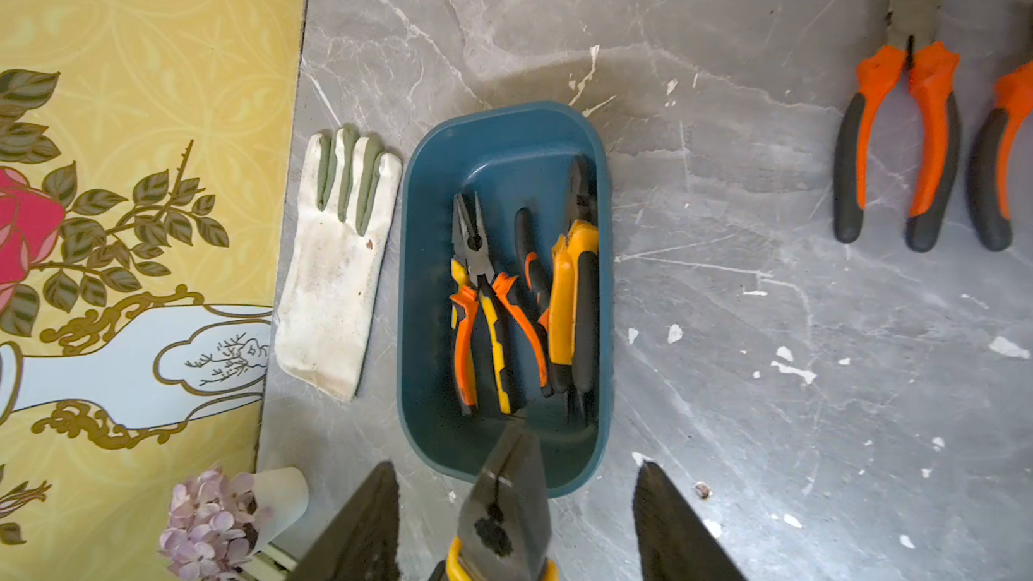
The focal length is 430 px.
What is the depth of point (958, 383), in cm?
23.5
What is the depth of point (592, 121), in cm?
34.0
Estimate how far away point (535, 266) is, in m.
0.332
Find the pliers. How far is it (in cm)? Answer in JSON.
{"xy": [908, 49], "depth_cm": 25.0}
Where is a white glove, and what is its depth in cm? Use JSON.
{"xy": [328, 297], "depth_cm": 44.9}
